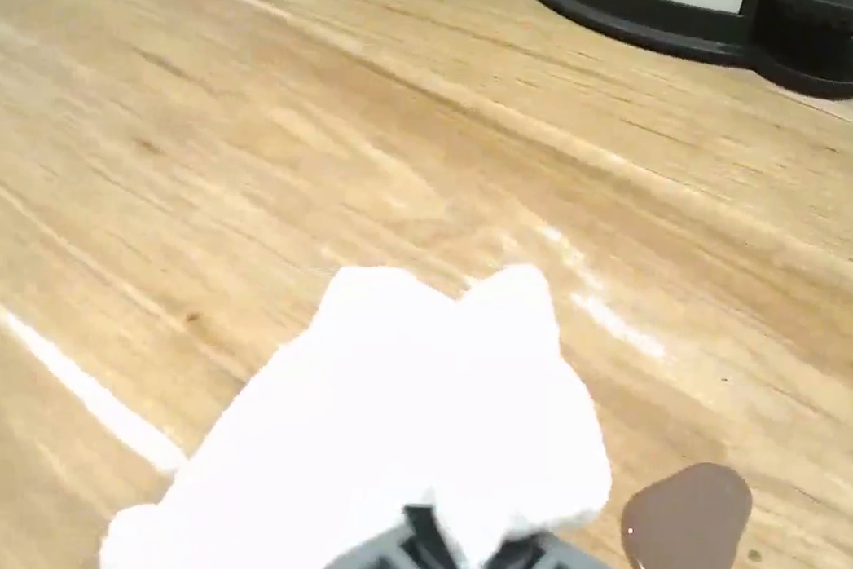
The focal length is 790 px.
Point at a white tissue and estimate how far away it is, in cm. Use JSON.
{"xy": [413, 394], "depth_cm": 12.1}
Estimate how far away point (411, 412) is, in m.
0.119
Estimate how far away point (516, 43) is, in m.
0.319
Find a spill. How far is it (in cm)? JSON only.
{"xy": [681, 529], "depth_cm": 16.6}
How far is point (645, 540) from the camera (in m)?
0.163
